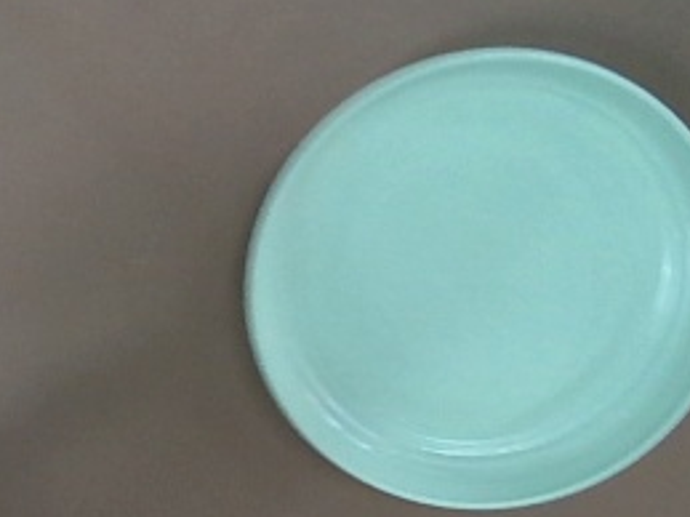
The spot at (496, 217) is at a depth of 0.460 m.
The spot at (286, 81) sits 0.446 m from the camera.
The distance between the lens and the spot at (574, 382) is 0.479 m.
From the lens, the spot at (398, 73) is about 0.427 m away.
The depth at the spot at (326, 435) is 0.465 m.
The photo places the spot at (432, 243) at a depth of 0.462 m.
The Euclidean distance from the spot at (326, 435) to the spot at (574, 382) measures 0.112 m.
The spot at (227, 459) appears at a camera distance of 0.490 m.
